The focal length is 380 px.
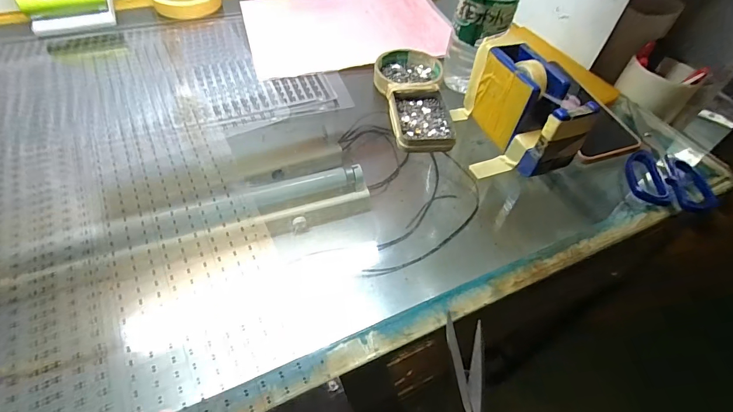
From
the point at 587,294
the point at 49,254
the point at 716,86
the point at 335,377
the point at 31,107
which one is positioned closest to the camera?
the point at 335,377

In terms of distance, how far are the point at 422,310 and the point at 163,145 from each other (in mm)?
298

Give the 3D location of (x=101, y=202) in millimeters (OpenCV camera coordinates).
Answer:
(-230, -3, 332)

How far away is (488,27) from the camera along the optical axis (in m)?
0.402

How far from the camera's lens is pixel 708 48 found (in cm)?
46.9

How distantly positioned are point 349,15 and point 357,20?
0.018 metres

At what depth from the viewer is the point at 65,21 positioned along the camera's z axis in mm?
510

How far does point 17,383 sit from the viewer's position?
0.785ft

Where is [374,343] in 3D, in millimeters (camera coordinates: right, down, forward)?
(6, 99, 275)

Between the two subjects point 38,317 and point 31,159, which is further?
point 31,159

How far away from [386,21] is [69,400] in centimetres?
57.4

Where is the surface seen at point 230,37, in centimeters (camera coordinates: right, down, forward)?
(-18.7, -23.3, 52.6)

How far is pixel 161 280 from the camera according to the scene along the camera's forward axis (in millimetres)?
289

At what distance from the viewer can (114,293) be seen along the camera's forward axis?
0.917 ft

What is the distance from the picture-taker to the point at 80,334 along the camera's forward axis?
10.22 inches

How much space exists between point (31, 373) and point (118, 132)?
235mm

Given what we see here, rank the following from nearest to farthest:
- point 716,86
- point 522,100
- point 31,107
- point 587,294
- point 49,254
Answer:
1. point 49,254
2. point 522,100
3. point 31,107
4. point 716,86
5. point 587,294

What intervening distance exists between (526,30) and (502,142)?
0.943 ft

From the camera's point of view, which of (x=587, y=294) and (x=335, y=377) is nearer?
(x=335, y=377)

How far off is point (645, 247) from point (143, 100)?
35.57 inches

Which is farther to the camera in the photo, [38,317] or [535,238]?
[535,238]

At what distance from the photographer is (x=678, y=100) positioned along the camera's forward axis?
47.6 cm

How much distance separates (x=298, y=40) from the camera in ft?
1.767
